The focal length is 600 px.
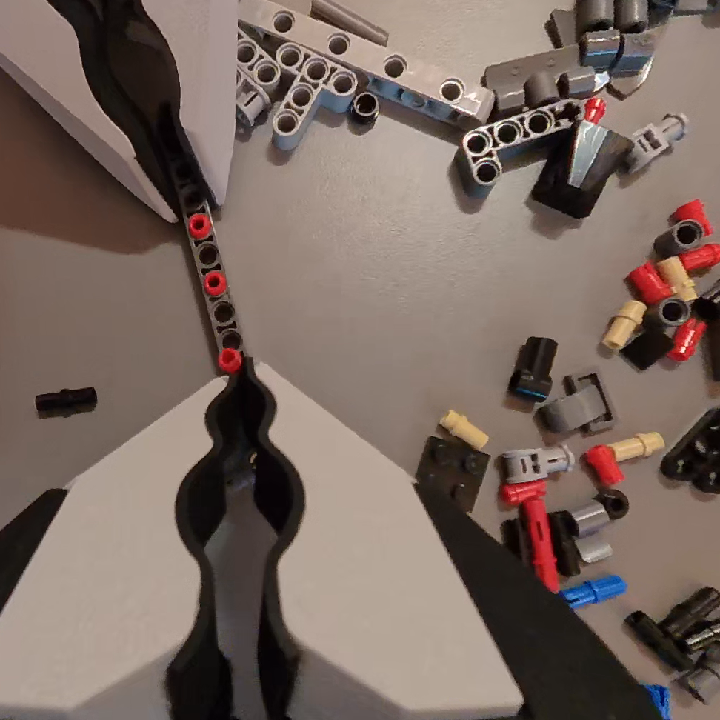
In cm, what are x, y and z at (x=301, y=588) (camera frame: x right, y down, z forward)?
(-0.8, 3.0, 7.4)

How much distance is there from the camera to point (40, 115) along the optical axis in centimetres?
16.5

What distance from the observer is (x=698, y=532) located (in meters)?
0.170

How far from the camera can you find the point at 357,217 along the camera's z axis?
17.2cm

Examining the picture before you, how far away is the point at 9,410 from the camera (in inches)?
5.93

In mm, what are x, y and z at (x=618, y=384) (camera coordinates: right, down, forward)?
(64, 9, 173)

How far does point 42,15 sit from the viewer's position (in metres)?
0.123

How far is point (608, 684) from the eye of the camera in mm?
69

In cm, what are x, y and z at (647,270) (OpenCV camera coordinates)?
(6.9, -2.0, 17.4)

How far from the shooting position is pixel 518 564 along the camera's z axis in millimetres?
84

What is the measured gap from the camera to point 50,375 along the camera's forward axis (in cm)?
15.4

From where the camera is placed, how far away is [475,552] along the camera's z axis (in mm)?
85
